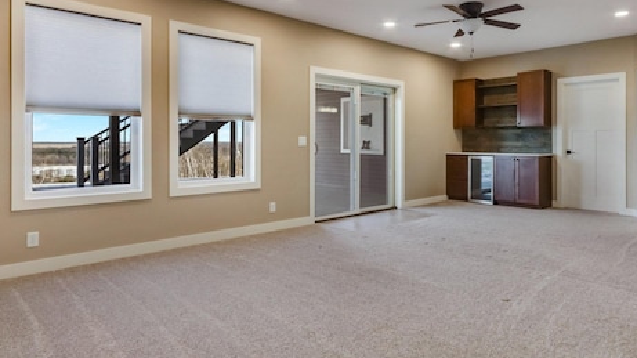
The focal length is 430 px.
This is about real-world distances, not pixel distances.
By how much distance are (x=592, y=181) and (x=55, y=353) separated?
7.16m

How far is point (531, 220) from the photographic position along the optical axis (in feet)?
19.1

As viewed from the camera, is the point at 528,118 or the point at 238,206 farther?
the point at 528,118

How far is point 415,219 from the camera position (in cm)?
613

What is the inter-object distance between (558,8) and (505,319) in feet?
13.2

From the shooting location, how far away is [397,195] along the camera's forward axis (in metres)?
7.20

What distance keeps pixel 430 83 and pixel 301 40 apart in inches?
114

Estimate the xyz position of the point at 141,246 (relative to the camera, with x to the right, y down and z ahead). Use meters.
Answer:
(-1.73, 0.66, 4.55)

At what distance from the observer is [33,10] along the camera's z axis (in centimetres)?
389

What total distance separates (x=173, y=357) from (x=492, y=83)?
7105 mm

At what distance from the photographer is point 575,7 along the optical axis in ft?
15.5

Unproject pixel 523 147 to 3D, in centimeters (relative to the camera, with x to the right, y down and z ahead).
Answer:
(370, -57, 745)

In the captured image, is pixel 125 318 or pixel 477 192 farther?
pixel 477 192

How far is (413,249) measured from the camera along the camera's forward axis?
443 centimetres

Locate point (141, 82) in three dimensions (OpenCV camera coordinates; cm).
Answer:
(-173, -96, 444)

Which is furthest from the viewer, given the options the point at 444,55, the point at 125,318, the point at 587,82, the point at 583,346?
the point at 444,55

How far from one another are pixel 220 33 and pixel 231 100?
750mm

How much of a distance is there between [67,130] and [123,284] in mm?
1680

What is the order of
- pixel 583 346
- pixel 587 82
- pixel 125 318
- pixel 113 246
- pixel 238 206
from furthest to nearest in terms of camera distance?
pixel 587 82, pixel 238 206, pixel 113 246, pixel 125 318, pixel 583 346

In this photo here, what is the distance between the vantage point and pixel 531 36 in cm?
614

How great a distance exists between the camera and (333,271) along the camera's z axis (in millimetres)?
3776

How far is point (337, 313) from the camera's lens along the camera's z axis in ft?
9.46

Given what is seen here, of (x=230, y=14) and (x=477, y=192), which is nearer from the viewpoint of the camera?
(x=230, y=14)
